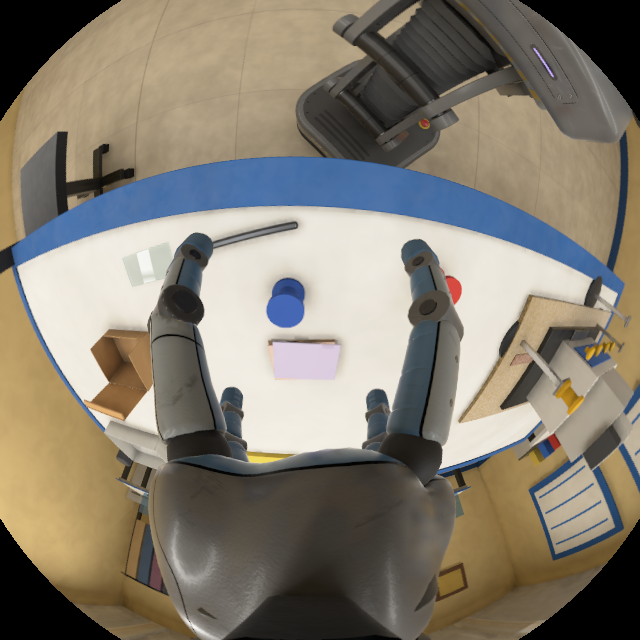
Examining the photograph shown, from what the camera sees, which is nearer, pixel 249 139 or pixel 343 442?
pixel 343 442

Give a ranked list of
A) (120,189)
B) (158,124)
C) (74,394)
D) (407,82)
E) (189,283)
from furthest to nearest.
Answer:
(158,124)
(74,394)
(120,189)
(407,82)
(189,283)

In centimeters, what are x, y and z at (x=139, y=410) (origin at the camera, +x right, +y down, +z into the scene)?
(-59.3, 29.7, 53.7)

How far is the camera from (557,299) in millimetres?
382

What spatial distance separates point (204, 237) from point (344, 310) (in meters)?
0.303

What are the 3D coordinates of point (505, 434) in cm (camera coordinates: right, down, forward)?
(98.7, 60.9, 81.1)

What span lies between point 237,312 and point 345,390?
28.3 centimetres

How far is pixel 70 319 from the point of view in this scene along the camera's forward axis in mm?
348

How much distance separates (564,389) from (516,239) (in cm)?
33.7

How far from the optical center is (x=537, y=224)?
10.88 inches

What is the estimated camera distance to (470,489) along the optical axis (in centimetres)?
278.5

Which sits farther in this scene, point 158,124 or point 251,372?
point 158,124

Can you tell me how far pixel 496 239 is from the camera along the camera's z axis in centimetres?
30.9

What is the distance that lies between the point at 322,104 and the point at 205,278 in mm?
715

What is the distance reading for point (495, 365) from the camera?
1.571 feet

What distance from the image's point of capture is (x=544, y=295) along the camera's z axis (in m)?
0.374

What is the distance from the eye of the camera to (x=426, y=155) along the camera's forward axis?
0.799 meters

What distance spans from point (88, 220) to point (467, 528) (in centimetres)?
520.7

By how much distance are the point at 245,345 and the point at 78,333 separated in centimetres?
53.5

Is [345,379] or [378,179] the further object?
[345,379]

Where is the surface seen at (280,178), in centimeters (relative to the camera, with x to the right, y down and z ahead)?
(-5.2, -18.6, 25.5)

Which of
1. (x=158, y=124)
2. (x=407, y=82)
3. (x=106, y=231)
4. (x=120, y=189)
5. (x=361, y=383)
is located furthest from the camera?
(x=158, y=124)

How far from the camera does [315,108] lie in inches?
20.86
